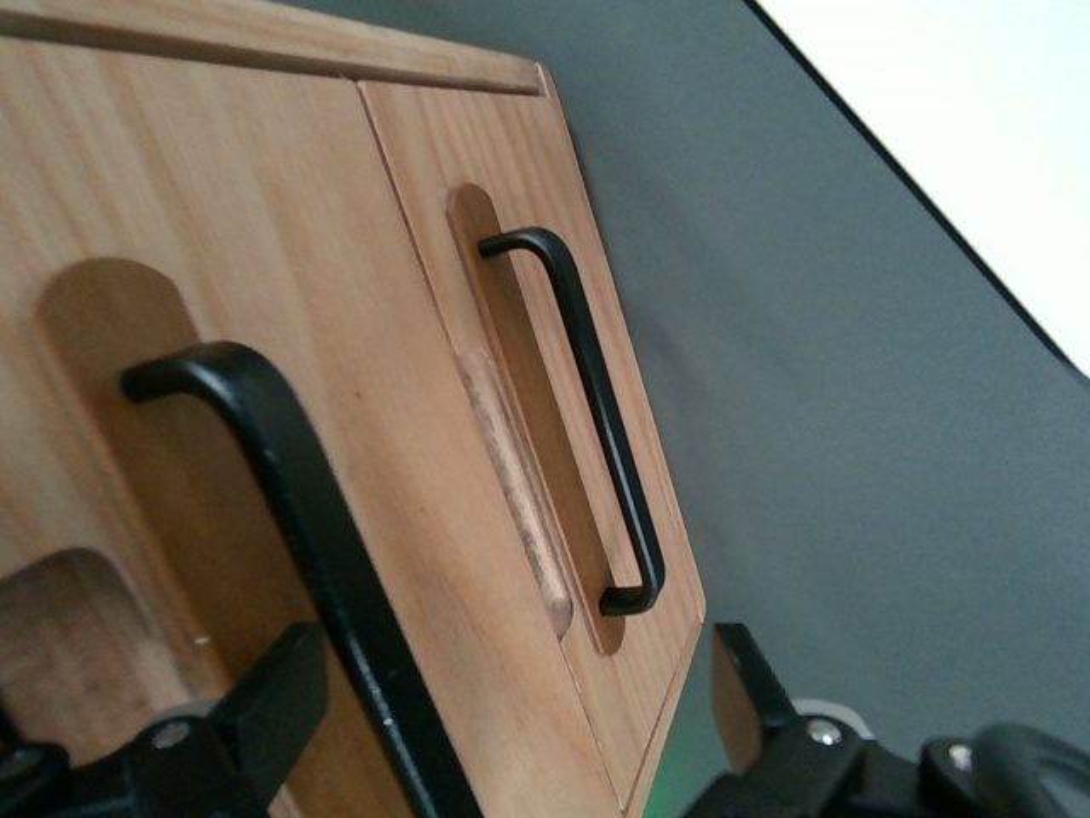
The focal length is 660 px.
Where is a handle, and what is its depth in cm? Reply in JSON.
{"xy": [222, 374], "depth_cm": 11.6}
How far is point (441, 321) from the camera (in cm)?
22.4
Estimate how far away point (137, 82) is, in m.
0.141
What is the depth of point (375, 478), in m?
0.185
